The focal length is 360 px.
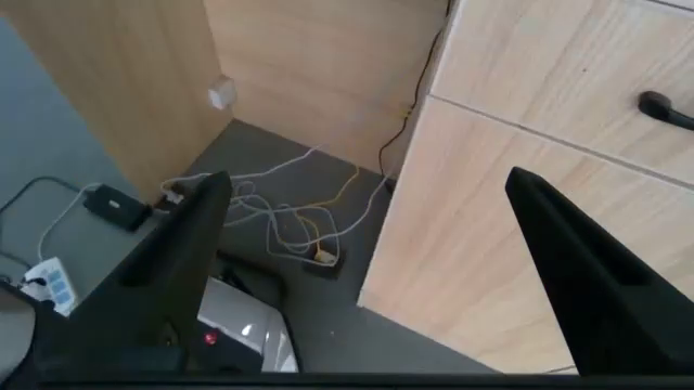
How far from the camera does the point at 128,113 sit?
39.59 inches

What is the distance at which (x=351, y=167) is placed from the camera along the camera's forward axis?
1.390 m

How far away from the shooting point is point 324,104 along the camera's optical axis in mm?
1215

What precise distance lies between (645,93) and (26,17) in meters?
1.002

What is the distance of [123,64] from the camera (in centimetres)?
92.7

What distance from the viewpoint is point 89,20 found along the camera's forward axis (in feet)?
2.644

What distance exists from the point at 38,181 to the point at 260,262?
0.861 metres

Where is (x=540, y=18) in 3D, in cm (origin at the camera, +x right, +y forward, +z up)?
(14.4, 26.3, 13.0)

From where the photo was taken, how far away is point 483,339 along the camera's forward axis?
87.4 cm

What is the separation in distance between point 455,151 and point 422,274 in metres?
0.384

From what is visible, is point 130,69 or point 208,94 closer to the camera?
point 130,69

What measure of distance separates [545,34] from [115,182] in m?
1.412

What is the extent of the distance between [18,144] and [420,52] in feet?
4.980

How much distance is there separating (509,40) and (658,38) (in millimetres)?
95

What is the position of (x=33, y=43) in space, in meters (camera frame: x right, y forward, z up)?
(-0.644, 0.730, 0.309)

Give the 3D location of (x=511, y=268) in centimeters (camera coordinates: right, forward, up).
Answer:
(26.1, 56.3, -11.8)

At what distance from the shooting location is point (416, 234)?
598 mm

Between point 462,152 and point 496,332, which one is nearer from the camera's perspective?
point 462,152

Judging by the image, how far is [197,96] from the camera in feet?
4.051

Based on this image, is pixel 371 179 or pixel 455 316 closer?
pixel 455 316

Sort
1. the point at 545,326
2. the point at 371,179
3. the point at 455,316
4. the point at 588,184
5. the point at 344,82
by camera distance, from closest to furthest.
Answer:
the point at 588,184
the point at 545,326
the point at 455,316
the point at 344,82
the point at 371,179

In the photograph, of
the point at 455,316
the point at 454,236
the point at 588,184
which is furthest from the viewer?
the point at 455,316

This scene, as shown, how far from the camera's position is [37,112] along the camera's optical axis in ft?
4.735
